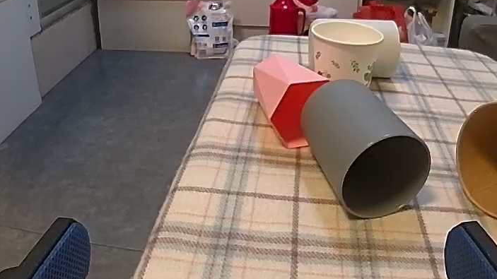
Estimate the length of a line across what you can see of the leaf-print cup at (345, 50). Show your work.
Physical span ≈ 6.6 cm
Opposite edges: (310, 45), (376, 55)
Span in pixels = sqrt((376 - 310)^2 + (55 - 45)^2) = 67 px
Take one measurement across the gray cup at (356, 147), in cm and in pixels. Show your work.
Physical span ≈ 11.2 cm
Opposite edges: (308, 99), (410, 201)
Span in pixels = sqrt((410 - 308)^2 + (201 - 99)^2) = 144 px
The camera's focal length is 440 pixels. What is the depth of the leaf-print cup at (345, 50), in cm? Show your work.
Distance = focal length * physical span / span in pixels = 440 * 6.6 / 67 = 43.3 cm
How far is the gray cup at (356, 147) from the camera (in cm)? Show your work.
Distance = focal length * physical span / span in pixels = 440 * 11.2 / 144 = 34.2 cm
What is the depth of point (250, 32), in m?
2.071
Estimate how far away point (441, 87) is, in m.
0.509
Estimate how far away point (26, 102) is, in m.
1.411
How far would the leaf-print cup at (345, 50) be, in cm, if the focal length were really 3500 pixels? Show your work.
Distance = focal length * physical span / span in pixels = 3500 * 6.6 / 67 = 344.8 cm
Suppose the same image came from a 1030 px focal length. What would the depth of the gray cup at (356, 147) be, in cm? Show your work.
Distance = focal length * physical span / span in pixels = 1030 * 11.2 / 144 = 80.1 cm
